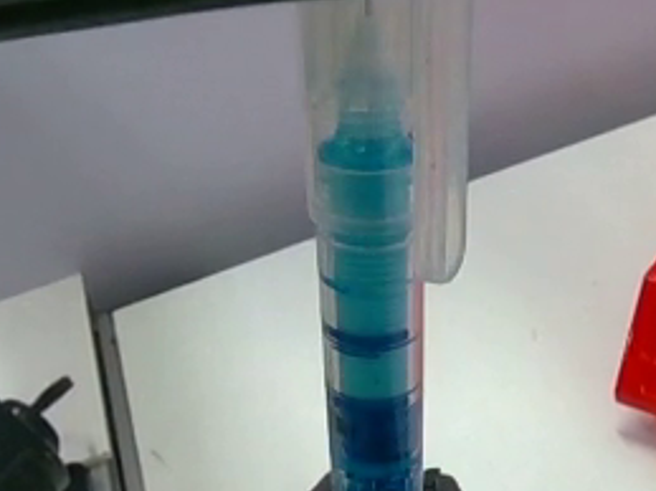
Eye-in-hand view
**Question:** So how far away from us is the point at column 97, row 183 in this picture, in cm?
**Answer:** 71.2 centimeters or so.

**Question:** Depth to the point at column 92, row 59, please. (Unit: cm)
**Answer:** Roughly 66.8 centimeters.

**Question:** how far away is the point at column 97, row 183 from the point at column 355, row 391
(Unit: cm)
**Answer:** Straight line: 63.4 centimeters.

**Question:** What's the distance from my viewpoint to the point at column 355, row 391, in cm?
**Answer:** 10.1 centimeters or so.

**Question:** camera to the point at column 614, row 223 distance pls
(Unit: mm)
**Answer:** The depth is 654 millimeters.

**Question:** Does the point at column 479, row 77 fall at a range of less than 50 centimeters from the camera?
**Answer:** no

